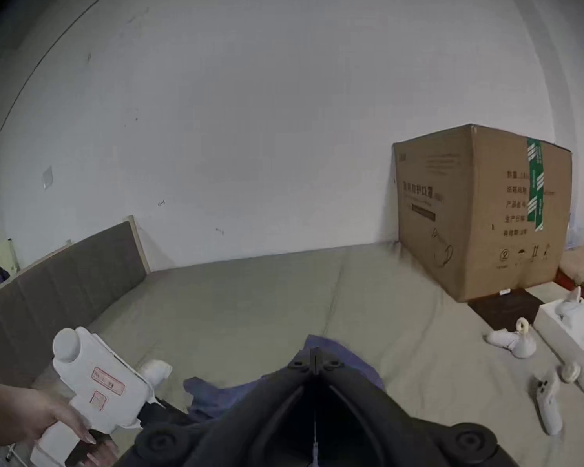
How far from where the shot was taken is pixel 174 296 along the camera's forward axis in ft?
2.805

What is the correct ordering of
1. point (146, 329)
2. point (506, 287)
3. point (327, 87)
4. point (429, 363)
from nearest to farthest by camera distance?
point (429, 363)
point (506, 287)
point (146, 329)
point (327, 87)

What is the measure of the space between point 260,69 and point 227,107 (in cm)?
24.9

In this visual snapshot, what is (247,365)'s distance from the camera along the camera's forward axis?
1.449ft

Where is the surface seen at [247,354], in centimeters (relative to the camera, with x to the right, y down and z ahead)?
(-11.2, 28.7, 47.6)

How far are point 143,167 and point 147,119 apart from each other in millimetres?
284

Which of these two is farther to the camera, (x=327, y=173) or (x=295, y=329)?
(x=327, y=173)

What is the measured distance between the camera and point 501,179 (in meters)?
0.395

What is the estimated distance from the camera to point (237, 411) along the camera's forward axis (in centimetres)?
5.7

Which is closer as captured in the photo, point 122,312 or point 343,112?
point 122,312

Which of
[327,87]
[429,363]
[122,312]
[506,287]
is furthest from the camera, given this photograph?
[327,87]

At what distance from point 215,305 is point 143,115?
3.831 feet

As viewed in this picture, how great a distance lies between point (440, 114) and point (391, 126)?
29.4cm

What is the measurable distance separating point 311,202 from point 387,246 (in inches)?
16.90

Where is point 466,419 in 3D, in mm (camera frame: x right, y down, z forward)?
(287, 304, 199)

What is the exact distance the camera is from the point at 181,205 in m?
1.151

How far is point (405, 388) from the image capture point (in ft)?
1.010

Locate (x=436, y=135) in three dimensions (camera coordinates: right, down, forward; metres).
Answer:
(0.437, -0.322, 0.559)

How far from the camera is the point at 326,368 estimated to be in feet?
0.268

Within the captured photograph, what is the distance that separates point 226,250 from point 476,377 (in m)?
1.192

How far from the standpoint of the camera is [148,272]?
1.252m

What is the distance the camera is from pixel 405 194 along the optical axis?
91.5cm

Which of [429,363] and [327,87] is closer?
[429,363]
